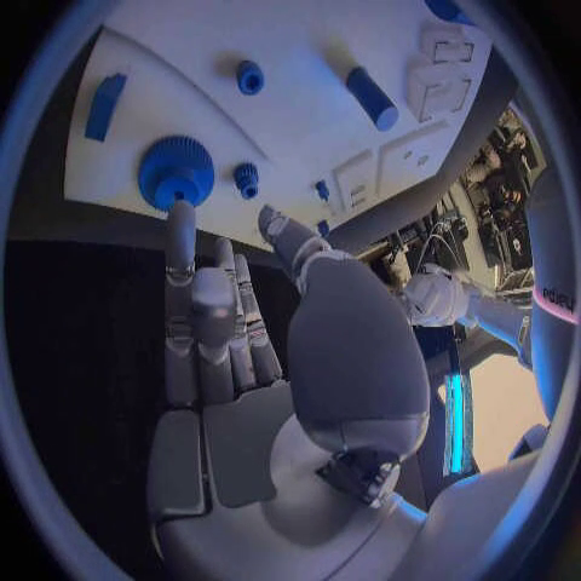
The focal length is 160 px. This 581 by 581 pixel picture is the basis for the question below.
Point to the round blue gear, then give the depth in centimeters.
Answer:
(178, 172), 9.0 centimeters

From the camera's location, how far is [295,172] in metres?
0.160

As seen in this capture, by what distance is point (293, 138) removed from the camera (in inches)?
4.65

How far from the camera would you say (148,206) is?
0.115 metres

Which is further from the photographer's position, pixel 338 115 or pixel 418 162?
pixel 418 162

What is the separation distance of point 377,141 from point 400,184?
139 millimetres

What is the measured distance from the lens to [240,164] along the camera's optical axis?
0.416 feet

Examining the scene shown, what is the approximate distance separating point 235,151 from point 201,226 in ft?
0.306

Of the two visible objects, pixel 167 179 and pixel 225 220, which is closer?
pixel 167 179

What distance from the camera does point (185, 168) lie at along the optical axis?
93 mm

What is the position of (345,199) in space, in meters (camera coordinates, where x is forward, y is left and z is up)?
(0.231, -0.093, 0.114)

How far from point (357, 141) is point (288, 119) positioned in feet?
0.286

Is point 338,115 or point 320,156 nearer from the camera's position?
point 338,115

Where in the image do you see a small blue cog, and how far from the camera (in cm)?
(247, 179), 13.0 cm

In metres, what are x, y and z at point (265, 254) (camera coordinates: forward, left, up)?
(0.359, 0.045, 0.063)

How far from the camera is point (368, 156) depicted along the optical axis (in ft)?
0.516

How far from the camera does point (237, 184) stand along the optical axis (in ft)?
0.439

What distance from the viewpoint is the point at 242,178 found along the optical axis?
0.426ft

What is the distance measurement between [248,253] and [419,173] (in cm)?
35.2
